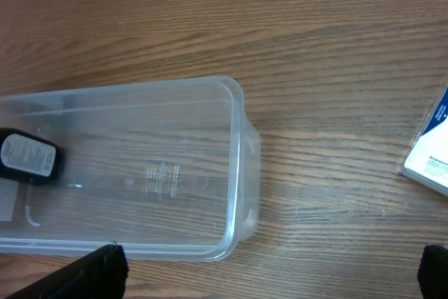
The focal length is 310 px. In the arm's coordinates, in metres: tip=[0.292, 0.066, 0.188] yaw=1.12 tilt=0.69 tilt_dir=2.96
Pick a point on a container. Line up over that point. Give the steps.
Container: at (155, 191)
Going straight down, the gripper lands at: (315, 237)
Offset right in the image ≈ -0.170 m
Offset up in the image ≈ 0.044 m
Image right, in the arm's axes = (cos(yaw), sin(yaw)) = (cos(1.12), sin(1.12)) = (0.436, 0.900)
Image up, in the arm's axes = (-sin(yaw), cos(yaw)) = (-0.900, 0.436)
Move = offset right × image right + offset up × image up = -0.170 × (0.436, 0.900) + 0.044 × (-0.900, 0.436) = (-0.114, -0.134) m
New position = tip + move = (0.292, 0.066) + (-0.114, -0.134) = (0.178, -0.068) m
Length of the move = √((-0.114)² + (-0.134)²) = 0.176 m
Lined up already (within 0.02 m)? 0.176 ≥ 0.02, so no
